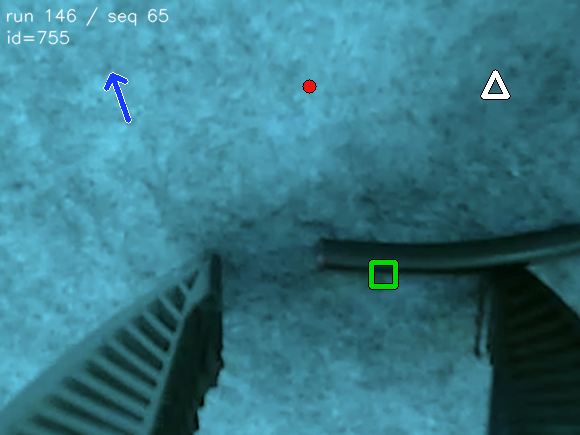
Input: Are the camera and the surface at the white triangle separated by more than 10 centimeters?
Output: Yes
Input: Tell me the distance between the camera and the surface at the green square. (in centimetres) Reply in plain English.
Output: Looking through the camera, the surface at the green square is about 16.6 centimeters away.
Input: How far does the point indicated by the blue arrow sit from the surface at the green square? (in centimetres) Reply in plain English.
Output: distance from the surface at the green square to the point indicated by the blue arrow is roughly 7.3 centimeters
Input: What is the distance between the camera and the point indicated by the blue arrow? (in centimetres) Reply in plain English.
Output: The camera is separated from the point indicated by the blue arrow by 14.0 centimeters.
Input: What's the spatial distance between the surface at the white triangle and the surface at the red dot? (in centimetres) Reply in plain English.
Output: The actual distance between the surface at the white triangle and the surface at the red dot is close to 3.6 centimeters.
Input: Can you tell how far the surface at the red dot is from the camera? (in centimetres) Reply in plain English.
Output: The scene depth at the surface at the red dot is 14.1 centimeters.
